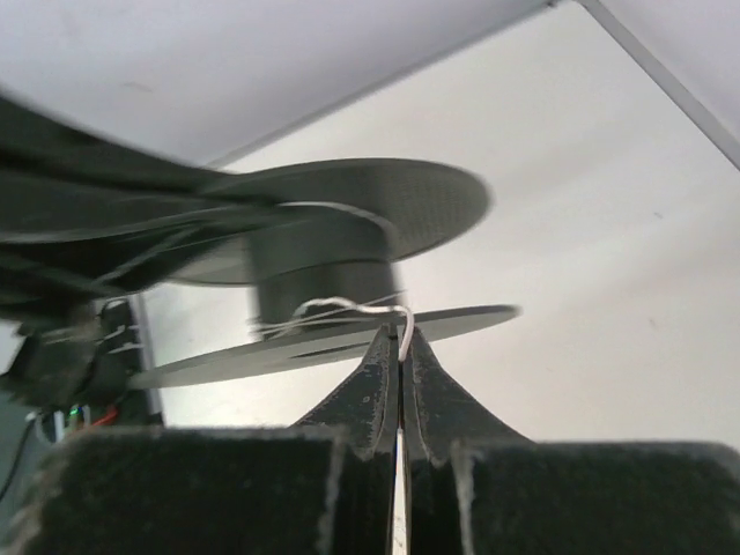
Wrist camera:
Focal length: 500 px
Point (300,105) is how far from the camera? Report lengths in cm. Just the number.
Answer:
76.4
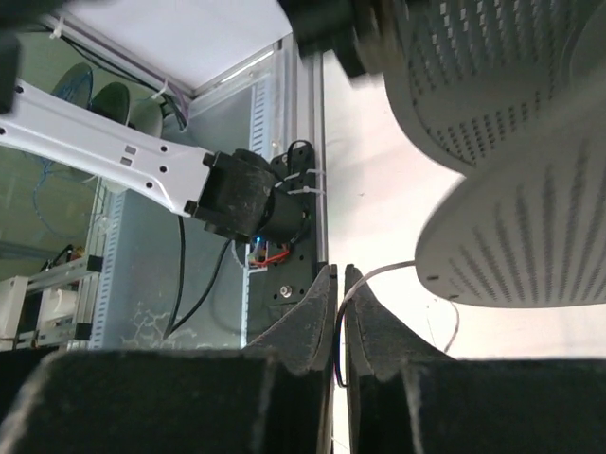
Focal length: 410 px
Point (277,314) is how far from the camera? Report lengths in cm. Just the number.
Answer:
48.8
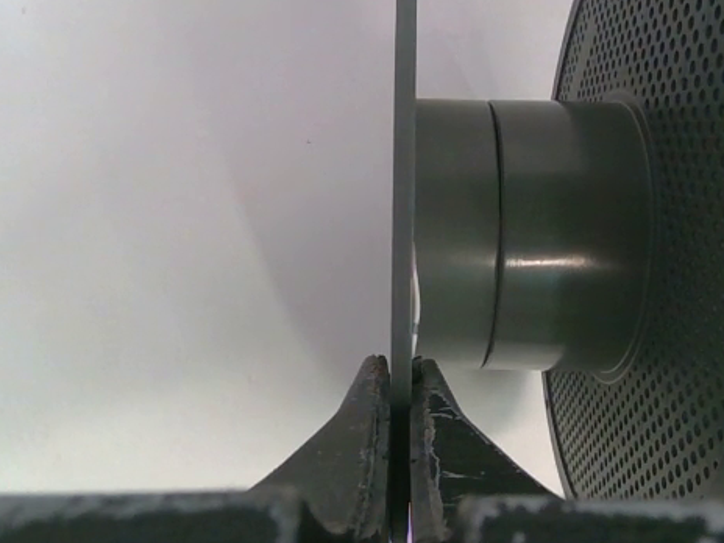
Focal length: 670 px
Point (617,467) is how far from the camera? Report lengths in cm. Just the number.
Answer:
17.6
